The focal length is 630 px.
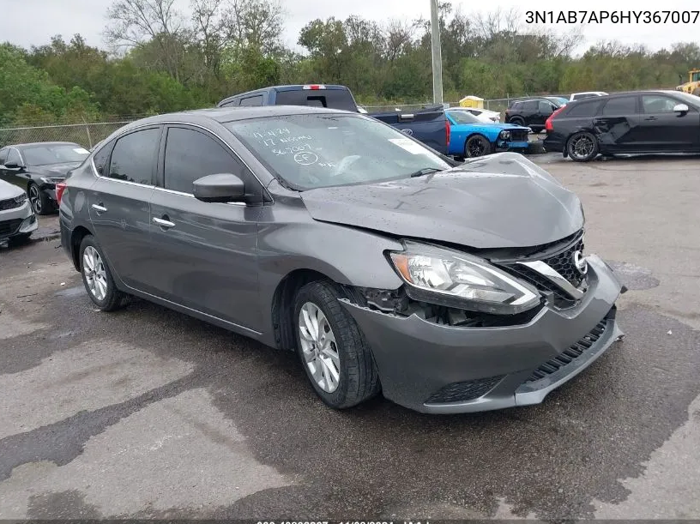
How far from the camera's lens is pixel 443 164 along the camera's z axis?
15.0 ft

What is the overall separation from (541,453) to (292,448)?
1226 mm

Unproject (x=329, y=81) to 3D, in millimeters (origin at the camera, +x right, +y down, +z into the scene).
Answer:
(-1372, -12333, 43185)

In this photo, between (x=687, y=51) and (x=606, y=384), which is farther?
(x=687, y=51)

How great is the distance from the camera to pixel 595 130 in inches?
587

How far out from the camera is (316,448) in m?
3.20

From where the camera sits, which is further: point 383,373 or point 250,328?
point 250,328

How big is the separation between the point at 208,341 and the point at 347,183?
183cm

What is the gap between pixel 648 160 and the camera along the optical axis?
567 inches

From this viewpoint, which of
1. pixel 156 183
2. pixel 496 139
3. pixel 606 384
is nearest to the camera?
pixel 606 384

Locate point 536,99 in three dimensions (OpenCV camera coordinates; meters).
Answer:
(7.43, -6.45, 25.16)

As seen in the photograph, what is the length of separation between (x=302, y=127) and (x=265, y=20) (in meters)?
42.3

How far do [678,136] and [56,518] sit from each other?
47.1 ft

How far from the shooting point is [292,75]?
137ft

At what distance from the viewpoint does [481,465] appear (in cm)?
295

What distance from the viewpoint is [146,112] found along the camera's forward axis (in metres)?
32.9

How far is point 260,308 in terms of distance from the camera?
3812 mm

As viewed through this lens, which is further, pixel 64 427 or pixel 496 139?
pixel 496 139

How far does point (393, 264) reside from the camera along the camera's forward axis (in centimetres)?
306

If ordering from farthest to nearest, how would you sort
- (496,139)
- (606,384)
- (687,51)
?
(687,51)
(496,139)
(606,384)

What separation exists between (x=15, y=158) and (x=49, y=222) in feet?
7.64

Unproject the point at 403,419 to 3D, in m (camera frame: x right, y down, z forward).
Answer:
(0.29, 0.85, 3.43)

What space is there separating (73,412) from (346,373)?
1800mm
